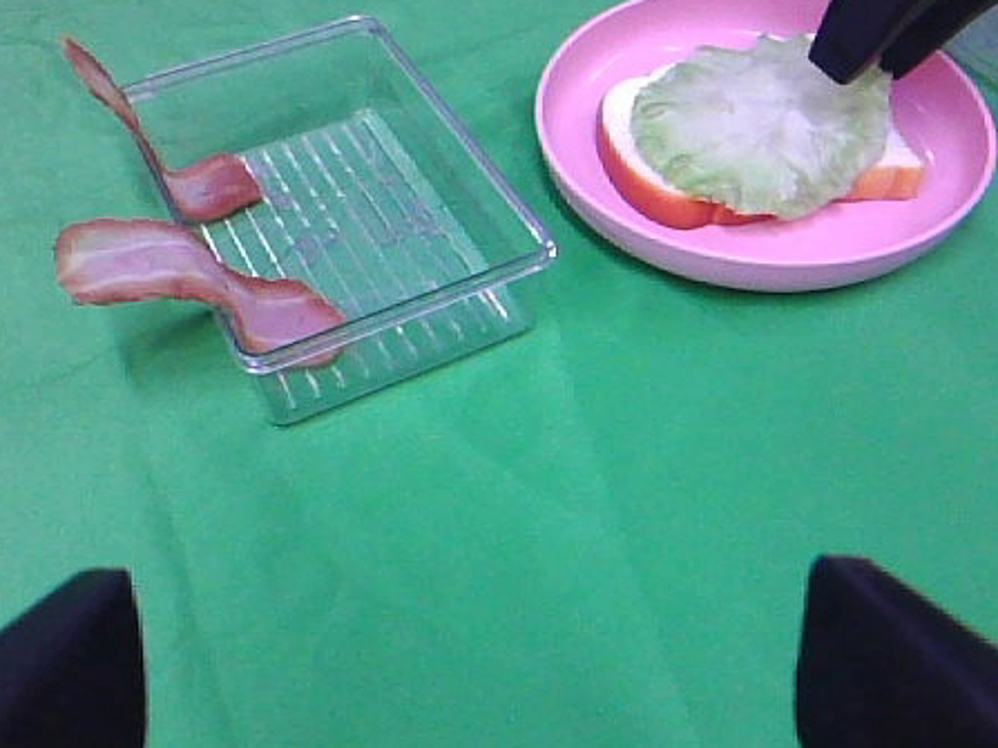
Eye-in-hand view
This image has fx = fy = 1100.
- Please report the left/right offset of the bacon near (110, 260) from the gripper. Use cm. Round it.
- Maybe 13 cm left.
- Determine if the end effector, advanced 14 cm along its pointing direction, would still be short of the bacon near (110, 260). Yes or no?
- yes
